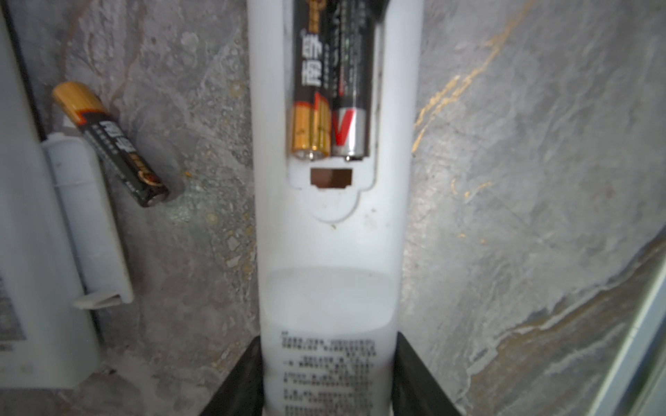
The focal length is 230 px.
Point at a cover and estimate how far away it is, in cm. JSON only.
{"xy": [91, 231], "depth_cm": 8.7}
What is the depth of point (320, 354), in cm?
7.6
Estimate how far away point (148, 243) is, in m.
0.093
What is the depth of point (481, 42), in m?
0.076
